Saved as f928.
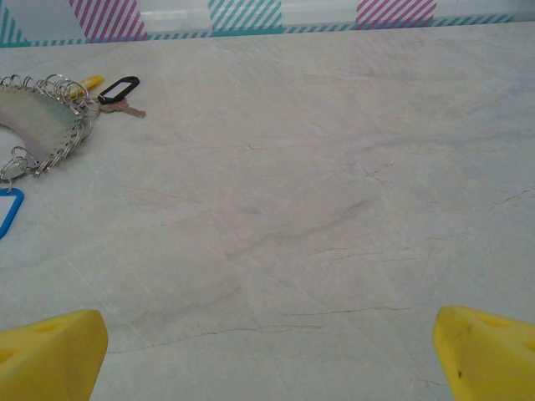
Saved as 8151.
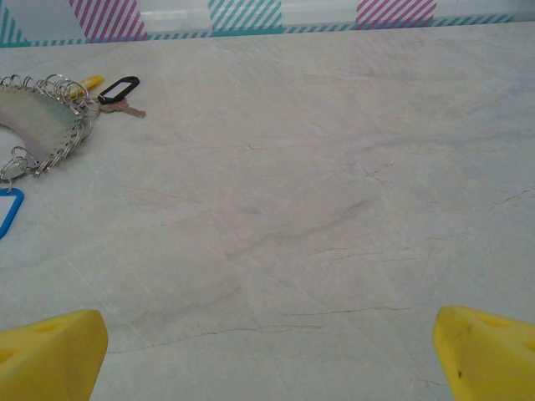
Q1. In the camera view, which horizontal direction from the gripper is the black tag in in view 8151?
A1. left

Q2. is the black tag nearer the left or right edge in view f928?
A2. left

